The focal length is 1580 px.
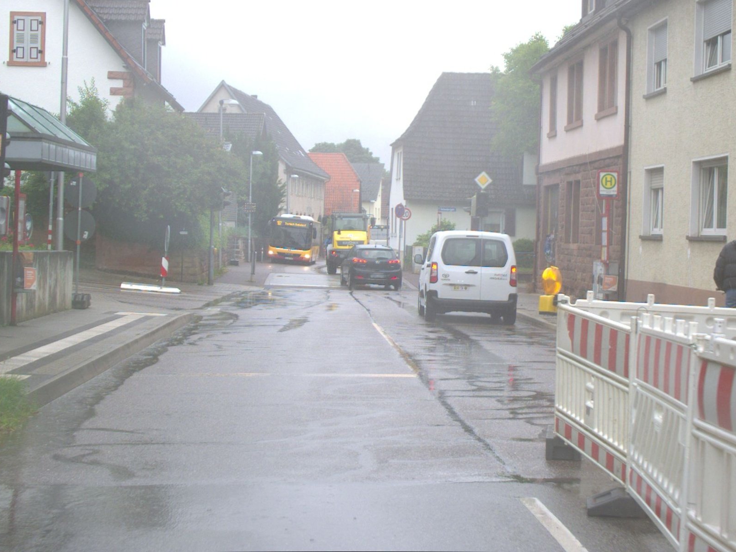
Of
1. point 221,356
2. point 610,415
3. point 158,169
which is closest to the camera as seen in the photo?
point 610,415

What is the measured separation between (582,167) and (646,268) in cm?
835

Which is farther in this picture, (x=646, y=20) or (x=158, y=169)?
(x=158, y=169)

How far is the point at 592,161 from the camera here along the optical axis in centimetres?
3988

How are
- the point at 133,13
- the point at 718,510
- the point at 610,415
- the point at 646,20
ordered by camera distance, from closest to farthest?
the point at 718,510 → the point at 610,415 → the point at 646,20 → the point at 133,13

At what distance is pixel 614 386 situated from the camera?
31.8 feet

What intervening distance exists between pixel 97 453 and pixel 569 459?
3.51 m

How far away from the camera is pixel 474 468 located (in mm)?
10606

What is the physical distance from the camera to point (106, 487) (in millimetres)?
10256

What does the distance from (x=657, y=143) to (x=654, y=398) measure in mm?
24723

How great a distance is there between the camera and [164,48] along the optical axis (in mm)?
55590

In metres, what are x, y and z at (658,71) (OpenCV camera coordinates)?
(6.05, -4.23, 32.89)

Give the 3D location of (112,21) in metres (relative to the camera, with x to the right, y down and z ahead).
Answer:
(-7.80, -7.75, 48.10)

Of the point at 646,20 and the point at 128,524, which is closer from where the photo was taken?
the point at 128,524

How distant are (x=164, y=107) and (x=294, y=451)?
3577 centimetres

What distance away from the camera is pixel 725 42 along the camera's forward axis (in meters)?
28.5

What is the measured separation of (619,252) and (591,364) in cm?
2444

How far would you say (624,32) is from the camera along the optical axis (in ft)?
120

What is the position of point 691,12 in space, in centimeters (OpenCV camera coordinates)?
(615, -499, 3008)

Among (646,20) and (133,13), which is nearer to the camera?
(646,20)

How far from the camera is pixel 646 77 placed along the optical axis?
3390cm

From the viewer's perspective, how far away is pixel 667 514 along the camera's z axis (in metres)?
7.84

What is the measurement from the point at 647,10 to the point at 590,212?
28.3ft
